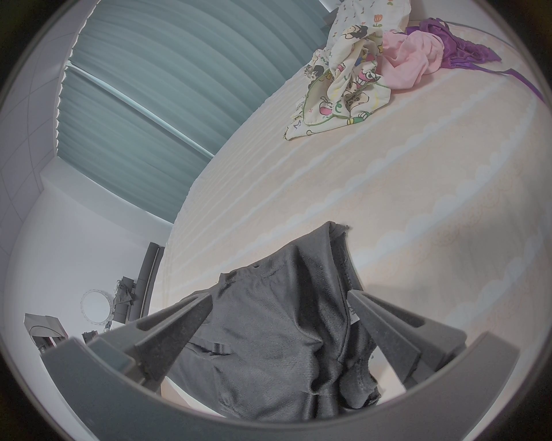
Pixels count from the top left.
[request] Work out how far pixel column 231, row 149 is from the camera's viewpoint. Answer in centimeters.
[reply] 75.0 centimeters, roughly.
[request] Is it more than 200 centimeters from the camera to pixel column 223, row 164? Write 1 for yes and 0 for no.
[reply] 0
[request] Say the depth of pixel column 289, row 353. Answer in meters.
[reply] The depth is 0.110 meters.
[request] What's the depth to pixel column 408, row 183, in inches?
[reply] Depth: 4.3 inches.
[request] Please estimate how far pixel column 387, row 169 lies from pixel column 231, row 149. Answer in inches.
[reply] They're about 31.2 inches apart.
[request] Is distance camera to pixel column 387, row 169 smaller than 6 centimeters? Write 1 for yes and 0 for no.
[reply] 0
